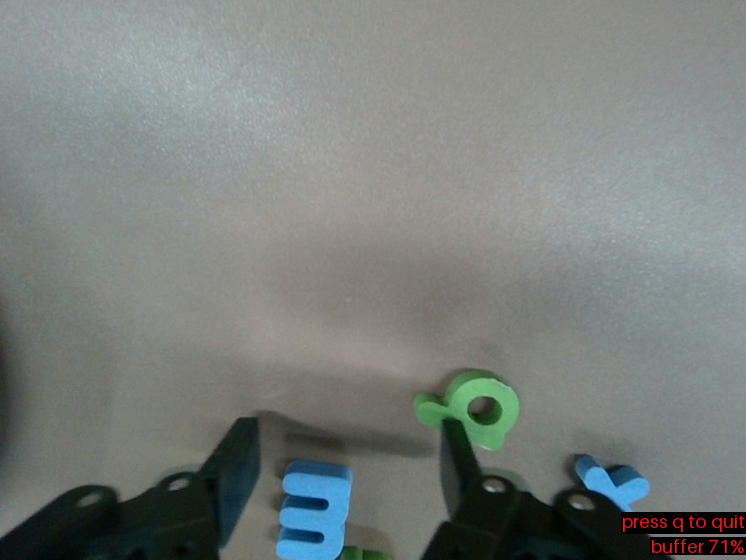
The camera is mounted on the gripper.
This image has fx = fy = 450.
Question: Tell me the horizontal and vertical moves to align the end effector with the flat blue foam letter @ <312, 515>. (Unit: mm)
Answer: 12 millimeters to the left, 19 millimeters down

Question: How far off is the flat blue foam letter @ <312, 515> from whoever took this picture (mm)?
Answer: 160 millimeters

